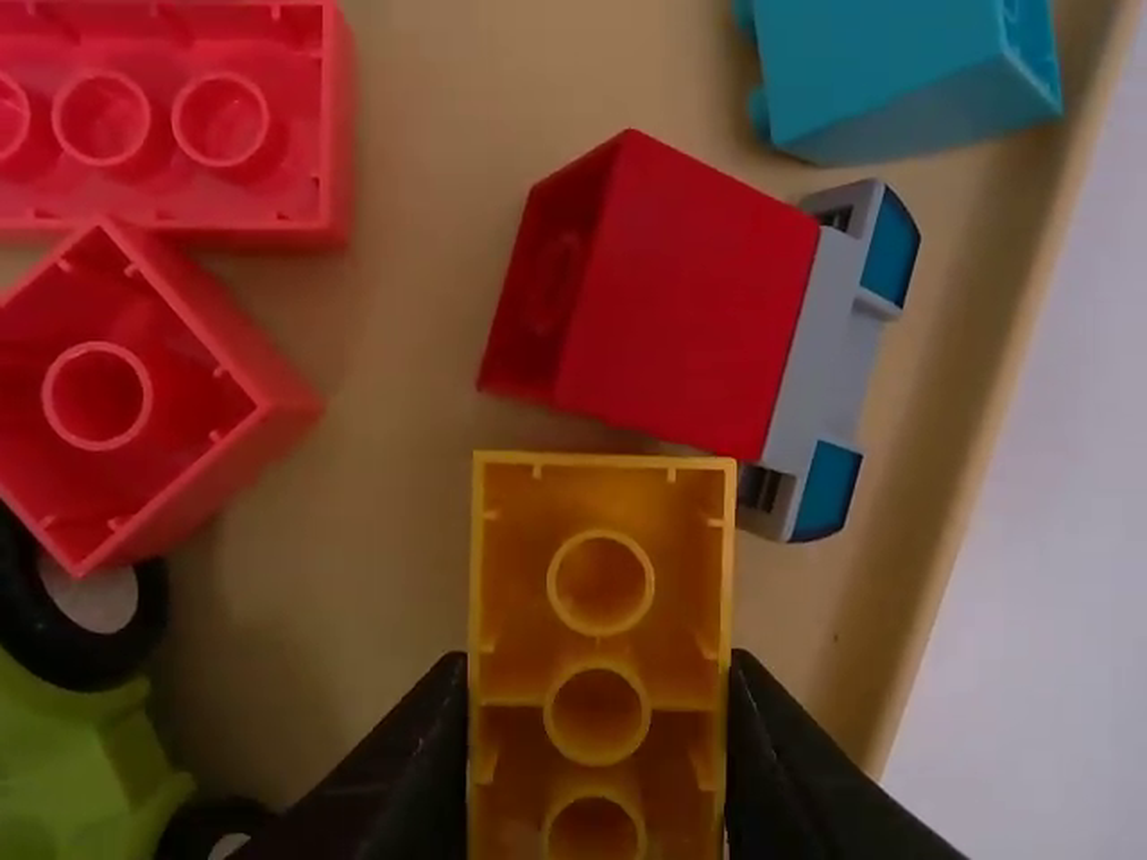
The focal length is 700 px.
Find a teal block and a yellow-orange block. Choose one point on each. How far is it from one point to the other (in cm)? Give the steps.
Teal block: at (905, 81), depth ≈ 8.6 cm
Yellow-orange block: at (601, 511), depth ≈ 9.0 cm
Offset across the image ≈ 6.6 cm
Depth offset = 9.0 − 8.6 = 0.4 cm
Total distance = √(offset across the image² + depth offset²) = √(6.6² + 0.4²) = 6.6 cm
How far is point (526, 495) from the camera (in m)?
0.089
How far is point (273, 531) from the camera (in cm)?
10.8
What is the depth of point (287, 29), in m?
0.098
